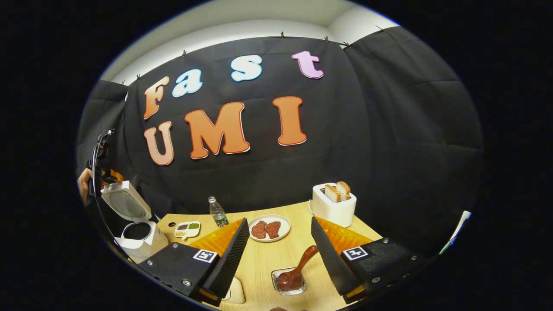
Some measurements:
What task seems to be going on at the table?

Preparing food

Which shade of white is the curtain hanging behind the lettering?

The curtain behind the lettering isn't white; it is black.

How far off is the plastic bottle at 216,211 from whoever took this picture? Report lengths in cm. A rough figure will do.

~52 centimeters

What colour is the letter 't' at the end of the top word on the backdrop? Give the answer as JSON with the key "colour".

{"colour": "pink"}

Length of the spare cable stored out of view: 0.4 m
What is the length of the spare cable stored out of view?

The spare cable is 0.4 m long.

